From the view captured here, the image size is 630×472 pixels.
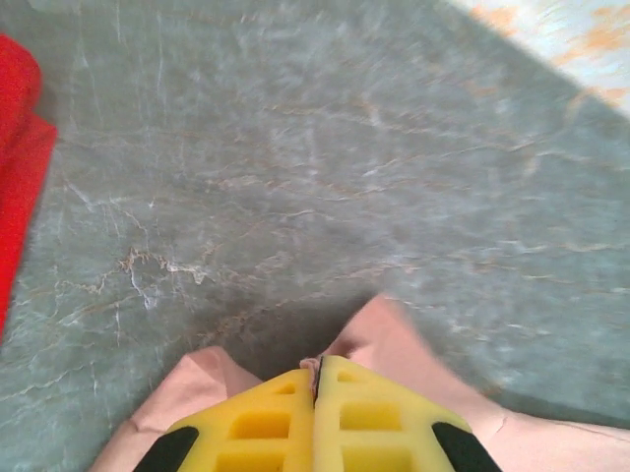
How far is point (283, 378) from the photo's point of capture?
79mm

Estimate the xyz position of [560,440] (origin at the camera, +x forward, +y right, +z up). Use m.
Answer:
(0.270, 0.176, -0.143)

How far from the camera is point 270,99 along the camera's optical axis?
208 millimetres

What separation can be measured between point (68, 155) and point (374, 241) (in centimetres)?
16.2

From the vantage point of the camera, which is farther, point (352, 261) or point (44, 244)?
point (352, 261)

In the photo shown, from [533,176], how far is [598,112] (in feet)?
0.332

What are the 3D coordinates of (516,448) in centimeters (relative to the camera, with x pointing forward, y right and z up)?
(24.5, 13.2, -13.6)

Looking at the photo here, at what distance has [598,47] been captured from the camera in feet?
0.960

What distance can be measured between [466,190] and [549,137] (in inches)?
3.86

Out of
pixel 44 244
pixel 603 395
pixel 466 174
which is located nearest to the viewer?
pixel 44 244

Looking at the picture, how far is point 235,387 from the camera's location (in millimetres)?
175

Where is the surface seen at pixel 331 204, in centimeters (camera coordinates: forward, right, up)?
(22.0, 1.2, 1.9)

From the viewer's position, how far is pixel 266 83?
0.207 m

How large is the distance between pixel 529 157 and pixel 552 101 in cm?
5.5

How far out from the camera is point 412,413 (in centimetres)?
6.3

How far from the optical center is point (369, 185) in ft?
0.756

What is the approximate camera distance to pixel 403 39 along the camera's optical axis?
244 millimetres

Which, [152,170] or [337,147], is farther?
[337,147]

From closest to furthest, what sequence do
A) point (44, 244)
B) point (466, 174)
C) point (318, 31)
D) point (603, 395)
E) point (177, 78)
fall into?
point (44, 244) < point (177, 78) < point (318, 31) < point (466, 174) < point (603, 395)

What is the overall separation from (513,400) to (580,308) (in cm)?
9.7

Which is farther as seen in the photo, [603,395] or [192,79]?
[603,395]

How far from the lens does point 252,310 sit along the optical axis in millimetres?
201

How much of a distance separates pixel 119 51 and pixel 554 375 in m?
0.351
